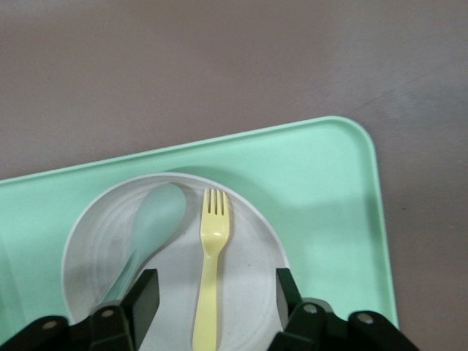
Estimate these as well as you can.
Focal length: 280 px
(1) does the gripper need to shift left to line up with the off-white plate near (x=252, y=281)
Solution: Nope
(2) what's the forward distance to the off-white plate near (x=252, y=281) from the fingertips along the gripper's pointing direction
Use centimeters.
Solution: Approx. 8.4 centimeters
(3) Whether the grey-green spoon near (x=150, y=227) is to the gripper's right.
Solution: Nope
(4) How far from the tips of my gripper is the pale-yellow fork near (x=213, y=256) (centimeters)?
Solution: Approx. 8.2 centimeters
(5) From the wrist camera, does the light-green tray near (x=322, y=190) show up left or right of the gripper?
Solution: Right
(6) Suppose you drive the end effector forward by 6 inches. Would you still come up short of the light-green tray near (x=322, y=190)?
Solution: Nope
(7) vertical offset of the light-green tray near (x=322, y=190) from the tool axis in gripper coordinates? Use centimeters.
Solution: Up by 3.9 centimeters
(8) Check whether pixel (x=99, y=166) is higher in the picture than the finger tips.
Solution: Yep
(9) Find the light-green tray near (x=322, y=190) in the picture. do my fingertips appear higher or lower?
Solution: Lower
